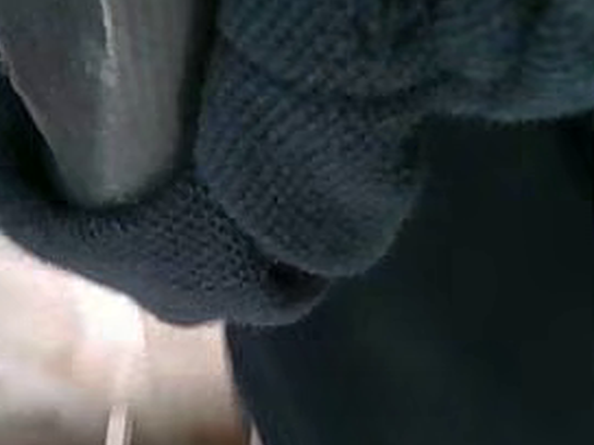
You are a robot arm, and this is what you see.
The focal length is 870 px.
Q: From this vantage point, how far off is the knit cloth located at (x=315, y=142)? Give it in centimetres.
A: It's about 6.4 cm away.
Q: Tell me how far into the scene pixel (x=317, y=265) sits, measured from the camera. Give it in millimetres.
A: The depth is 70 mm.
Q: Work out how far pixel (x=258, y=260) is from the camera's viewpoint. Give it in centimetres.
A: About 7.1 cm.
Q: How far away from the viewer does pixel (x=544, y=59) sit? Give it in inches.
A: 2.8 in from the camera.
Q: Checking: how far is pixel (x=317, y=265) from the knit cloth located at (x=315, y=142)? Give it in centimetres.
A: Close to 1.1 cm.
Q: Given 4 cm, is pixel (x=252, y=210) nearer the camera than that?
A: No
